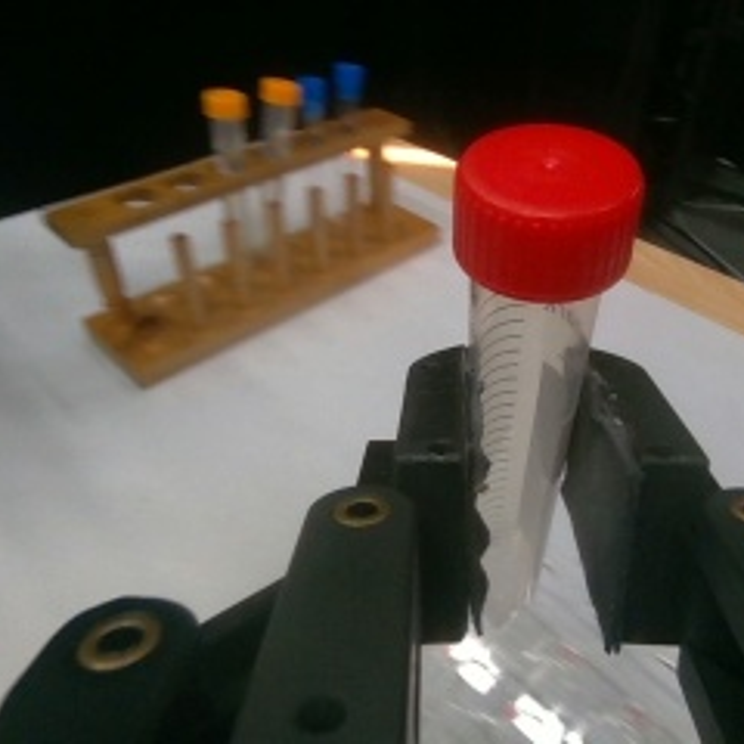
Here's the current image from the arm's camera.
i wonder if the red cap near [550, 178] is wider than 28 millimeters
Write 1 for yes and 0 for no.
0

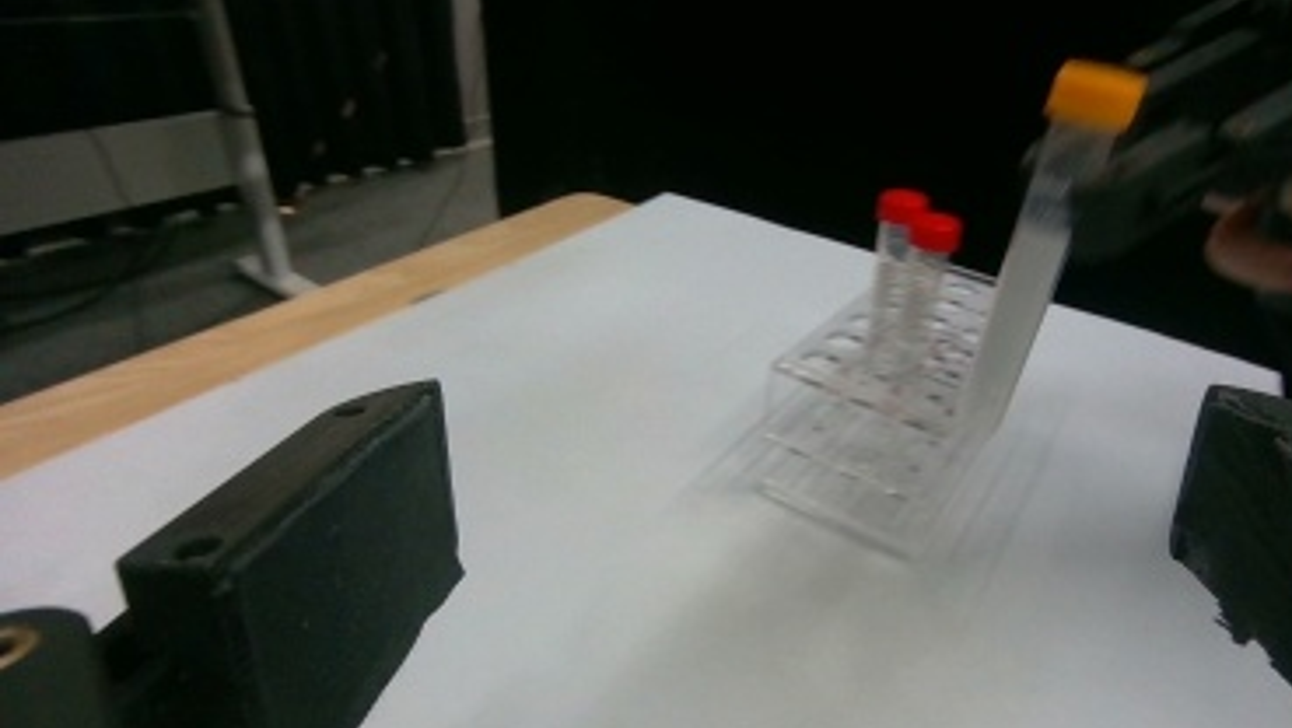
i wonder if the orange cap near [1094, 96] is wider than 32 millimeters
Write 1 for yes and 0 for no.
0

